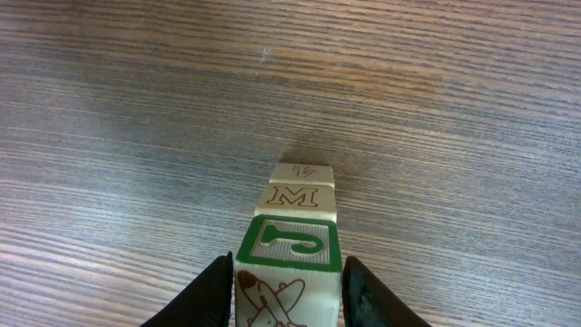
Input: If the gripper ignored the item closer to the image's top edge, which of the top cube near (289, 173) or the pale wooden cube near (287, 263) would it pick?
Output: the pale wooden cube
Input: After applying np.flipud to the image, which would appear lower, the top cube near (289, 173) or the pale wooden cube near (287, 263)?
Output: the top cube
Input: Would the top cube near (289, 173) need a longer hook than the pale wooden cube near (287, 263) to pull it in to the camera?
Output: yes
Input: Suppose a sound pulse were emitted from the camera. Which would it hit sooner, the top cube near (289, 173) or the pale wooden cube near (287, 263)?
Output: the pale wooden cube
